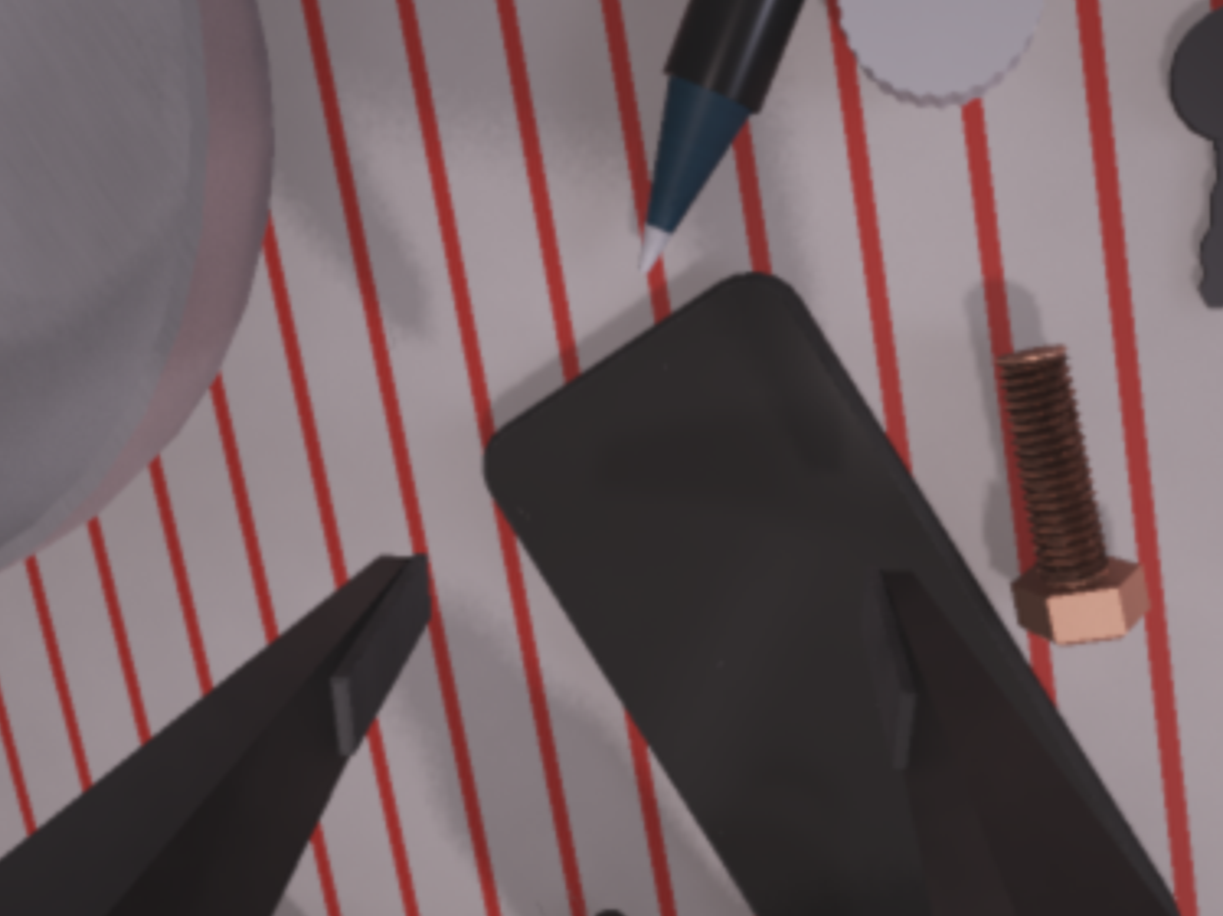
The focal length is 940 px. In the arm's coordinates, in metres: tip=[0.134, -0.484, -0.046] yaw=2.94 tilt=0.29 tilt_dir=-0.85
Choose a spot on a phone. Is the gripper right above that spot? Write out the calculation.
Phone: pixel (750, 610)
Going straight down, the gripper lands at: (704, 529)
Gap right in the image ≈ 0.010 m
Gap up in the image ≈ -0.013 m
Image right, in the arm's axes = (cos(yaw), sin(yaw)) = (cos(2.94), sin(2.94)) = (-0.980, 0.200)
Image up, in the arm's axes = (-sin(yaw), cos(yaw)) = (-0.200, -0.980)
Move = gap right * image right + gap up * image up = 0.010 * (-0.980, 0.200) + (-0.013) * (-0.200, -0.980) = (-0.007, 0.015) m
New position = tip + move = (0.134, -0.484) + (-0.007, 0.015) = (0.127, -0.469) m
Distance to move = sqrt((-0.007)^2 + 0.015^2) = 0.017 m
Lined up (within 0.02 m)? 0.017 < 0.02, so yes
